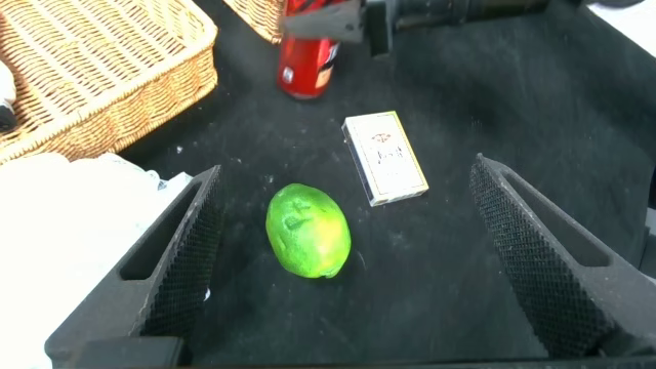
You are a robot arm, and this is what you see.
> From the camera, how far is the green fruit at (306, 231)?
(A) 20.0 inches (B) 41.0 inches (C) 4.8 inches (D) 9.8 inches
(D) 9.8 inches
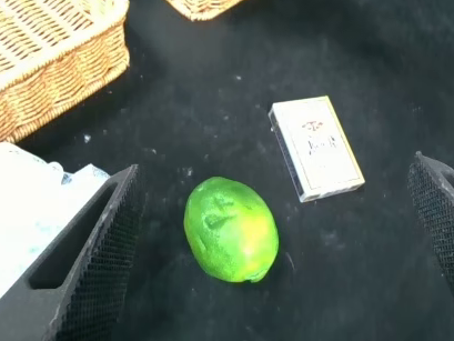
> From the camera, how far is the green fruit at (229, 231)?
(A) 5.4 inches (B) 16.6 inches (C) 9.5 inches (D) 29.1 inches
(C) 9.5 inches
